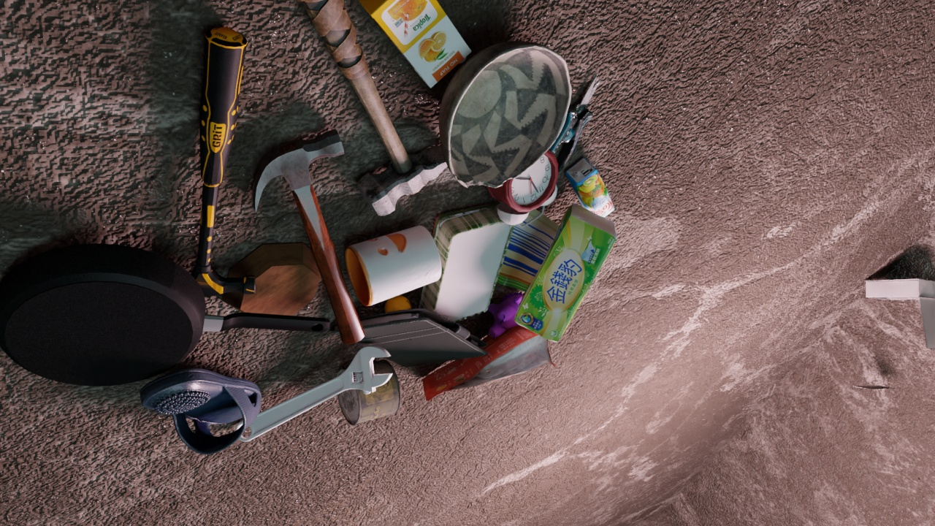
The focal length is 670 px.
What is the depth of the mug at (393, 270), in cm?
88.7
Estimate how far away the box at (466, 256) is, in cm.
100.1
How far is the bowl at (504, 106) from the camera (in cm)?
77.7
